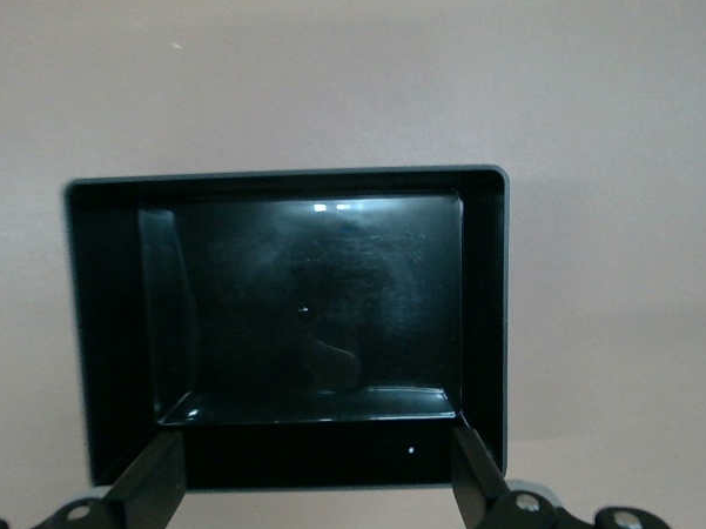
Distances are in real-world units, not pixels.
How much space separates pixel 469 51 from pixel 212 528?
1.709 ft

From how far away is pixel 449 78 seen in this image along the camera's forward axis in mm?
407

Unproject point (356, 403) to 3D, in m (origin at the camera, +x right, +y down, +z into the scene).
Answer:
(0.003, 0.134, 0.437)

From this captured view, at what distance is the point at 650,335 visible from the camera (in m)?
0.427

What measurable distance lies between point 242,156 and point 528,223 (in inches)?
10.59

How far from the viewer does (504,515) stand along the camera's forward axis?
0.326ft

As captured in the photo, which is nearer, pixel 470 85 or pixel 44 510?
pixel 470 85

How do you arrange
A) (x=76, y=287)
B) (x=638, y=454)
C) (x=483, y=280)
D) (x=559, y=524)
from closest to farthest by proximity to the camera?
1. (x=559, y=524)
2. (x=76, y=287)
3. (x=483, y=280)
4. (x=638, y=454)

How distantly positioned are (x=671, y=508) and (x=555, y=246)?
28.8 cm

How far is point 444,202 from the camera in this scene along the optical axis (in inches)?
16.48

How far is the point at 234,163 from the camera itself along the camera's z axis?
16.41 inches

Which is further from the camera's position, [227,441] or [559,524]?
[227,441]

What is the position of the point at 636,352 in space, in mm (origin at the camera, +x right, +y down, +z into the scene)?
(269, 83, 429)

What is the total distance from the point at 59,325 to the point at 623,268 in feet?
1.768

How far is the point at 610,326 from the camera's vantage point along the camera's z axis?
42.7 centimetres

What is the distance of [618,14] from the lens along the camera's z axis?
400mm

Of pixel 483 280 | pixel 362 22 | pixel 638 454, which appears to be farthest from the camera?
pixel 638 454

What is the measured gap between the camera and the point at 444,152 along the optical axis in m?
0.414

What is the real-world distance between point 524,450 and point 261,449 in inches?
9.96

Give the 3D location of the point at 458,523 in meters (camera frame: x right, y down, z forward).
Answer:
(0.106, 0.259, 0.448)

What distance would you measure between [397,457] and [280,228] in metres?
0.228

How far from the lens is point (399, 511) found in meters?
0.447
